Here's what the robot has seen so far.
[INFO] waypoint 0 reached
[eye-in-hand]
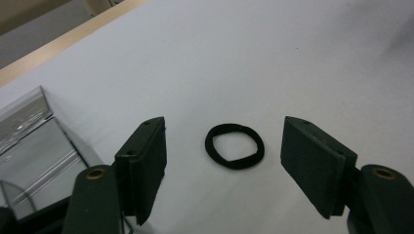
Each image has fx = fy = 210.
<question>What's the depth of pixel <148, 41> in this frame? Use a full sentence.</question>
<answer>Along the camera's viewing axis, pixel <148, 41> is 0.302 metres out.</answer>
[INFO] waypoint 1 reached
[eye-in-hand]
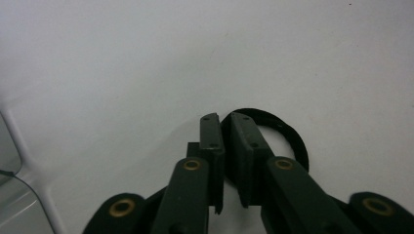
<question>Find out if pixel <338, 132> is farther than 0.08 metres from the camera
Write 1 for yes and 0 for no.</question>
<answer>1</answer>
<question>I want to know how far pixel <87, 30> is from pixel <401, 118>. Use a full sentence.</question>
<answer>The real-world distance between pixel <87, 30> and pixel <401, 118> is approximately 0.220 metres.</answer>
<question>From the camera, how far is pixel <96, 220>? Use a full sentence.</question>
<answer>Pixel <96, 220> lies at roughly 0.051 metres from the camera.</answer>
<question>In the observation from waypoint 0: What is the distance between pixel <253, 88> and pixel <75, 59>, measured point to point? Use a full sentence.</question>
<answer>The real-world distance between pixel <253, 88> and pixel <75, 59> is approximately 0.252 metres.</answer>
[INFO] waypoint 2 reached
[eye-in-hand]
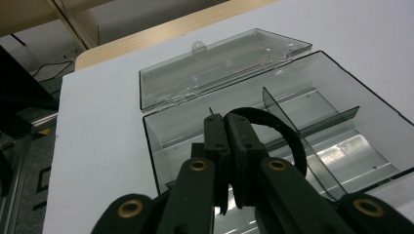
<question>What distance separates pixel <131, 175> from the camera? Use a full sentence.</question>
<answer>Along the camera's viewing axis, pixel <131, 175> is 0.207 metres out.</answer>
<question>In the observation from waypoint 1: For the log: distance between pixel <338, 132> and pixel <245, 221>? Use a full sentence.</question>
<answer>The real-world distance between pixel <338, 132> and pixel <245, 221> is approximately 0.075 metres.</answer>
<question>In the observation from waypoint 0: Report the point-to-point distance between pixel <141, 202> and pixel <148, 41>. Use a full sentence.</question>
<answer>The direct distance between pixel <141, 202> and pixel <148, 41> works out to 0.276 metres.</answer>
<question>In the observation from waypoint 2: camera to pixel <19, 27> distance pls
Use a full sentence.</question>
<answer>Along the camera's viewing axis, pixel <19, 27> is 1.238 metres out.</answer>
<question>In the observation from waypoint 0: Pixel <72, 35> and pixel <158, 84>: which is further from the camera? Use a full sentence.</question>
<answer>Comparing pixel <158, 84> and pixel <72, 35>, the more distant object is pixel <72, 35>.</answer>
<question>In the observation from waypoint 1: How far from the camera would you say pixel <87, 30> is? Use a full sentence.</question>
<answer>Pixel <87, 30> sits 0.157 metres from the camera.</answer>
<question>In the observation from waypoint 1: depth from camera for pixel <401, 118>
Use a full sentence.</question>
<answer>The camera depth at pixel <401, 118> is 0.129 metres.</answer>
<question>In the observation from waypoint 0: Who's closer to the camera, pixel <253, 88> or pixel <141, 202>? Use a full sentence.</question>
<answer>Comparing pixel <253, 88> and pixel <141, 202>, the smaller distance from the camera belongs to pixel <141, 202>.</answer>
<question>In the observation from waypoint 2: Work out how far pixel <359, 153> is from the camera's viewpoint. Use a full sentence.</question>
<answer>Pixel <359, 153> has a depth from the camera of 0.184 metres.</answer>
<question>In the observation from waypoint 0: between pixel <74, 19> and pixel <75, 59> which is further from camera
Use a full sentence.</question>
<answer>Of the pair pixel <74, 19> and pixel <75, 59>, the one farther out is pixel <74, 19>.</answer>
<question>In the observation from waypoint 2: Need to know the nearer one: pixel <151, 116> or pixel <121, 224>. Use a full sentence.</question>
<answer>Out of pixel <151, 116> and pixel <121, 224>, closest to the camera is pixel <121, 224>.</answer>
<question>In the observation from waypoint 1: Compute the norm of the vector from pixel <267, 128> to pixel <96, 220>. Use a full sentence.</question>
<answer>From pixel <267, 128> to pixel <96, 220> it is 0.085 metres.</answer>
